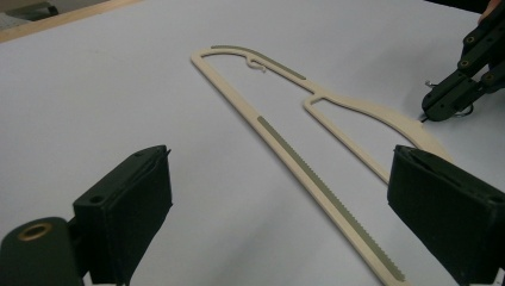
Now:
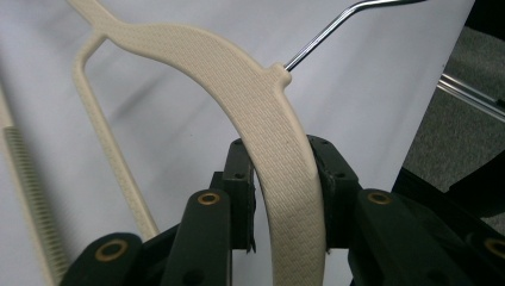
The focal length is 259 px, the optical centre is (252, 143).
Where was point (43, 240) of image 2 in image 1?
[295, 179]
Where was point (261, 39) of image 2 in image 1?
[400, 89]
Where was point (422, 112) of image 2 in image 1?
out of view
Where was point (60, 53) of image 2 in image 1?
[275, 86]
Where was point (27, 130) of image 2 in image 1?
[267, 123]
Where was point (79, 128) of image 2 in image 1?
[297, 125]
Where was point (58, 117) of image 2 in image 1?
[283, 119]
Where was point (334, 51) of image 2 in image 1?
hidden
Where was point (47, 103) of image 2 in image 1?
[274, 111]
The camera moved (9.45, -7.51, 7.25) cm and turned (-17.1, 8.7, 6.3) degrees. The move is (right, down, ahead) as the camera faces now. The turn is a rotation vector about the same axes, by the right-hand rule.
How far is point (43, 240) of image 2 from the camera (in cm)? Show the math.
In image 1: (295, 179)
Lens distortion: small
Without the rotation = (295, 179) rotated by (17.1, -8.7, -6.3) degrees = (255, 98)
Shift in x = 255 − 43 = 212 px
Pixels from centre = 255 − 252 = 3 px
Depth = (focal length × move right − pixels from centre × move ahead) / shift = (259 × 9.45 − 3 × 7.25) / 212 = (2447.55 − 21.75) / 212 = 2425.8 / 212 = 11.4 cm
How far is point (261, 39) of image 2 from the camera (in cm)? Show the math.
In image 1: (400, 89)
Lens distortion: small
Without the rotation = (400, 89) rotated by (17.1, -8.7, -6.3) degrees = (354, -8)
Shift in x = 354 − 261 = 93 px
Pixels from centre = 354 − 252 = 102 px
Depth = (focal length × move right − pixels from centre × move ahead) / shift = (259 × 9.45 − 102 × 7.25) / 93 = (2447.55 − 739.5) / 93 = 1708.05 / 93 = 18.4 cm
